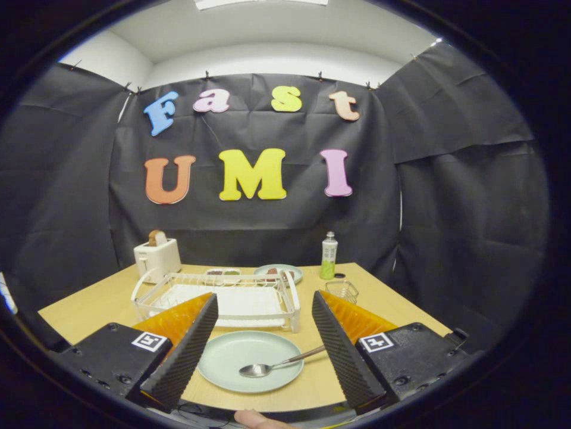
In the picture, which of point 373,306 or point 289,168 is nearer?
point 373,306

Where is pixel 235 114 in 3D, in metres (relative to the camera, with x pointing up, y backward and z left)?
(0.648, -0.914, 0.268)

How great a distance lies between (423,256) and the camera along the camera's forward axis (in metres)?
0.791

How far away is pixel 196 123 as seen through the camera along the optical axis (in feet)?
2.887

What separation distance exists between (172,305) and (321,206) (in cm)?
83.3

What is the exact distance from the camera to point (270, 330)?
0.370 metres

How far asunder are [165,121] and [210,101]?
30.6cm

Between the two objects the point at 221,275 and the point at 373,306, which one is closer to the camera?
the point at 373,306

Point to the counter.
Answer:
[84,310]

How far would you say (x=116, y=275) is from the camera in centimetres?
54.4

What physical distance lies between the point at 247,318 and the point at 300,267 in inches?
21.10

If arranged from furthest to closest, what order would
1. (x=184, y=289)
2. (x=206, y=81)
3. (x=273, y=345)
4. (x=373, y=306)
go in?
(x=206, y=81)
(x=184, y=289)
(x=373, y=306)
(x=273, y=345)

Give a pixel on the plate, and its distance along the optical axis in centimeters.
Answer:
(239,351), 27.3 centimeters

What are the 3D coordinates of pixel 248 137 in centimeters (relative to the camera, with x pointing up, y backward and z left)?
(47.3, -93.3, 18.6)

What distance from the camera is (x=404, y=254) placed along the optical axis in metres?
0.947

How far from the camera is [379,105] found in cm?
100.6

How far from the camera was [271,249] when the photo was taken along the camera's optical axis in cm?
95.7

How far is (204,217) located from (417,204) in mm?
1146

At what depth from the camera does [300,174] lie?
974 mm
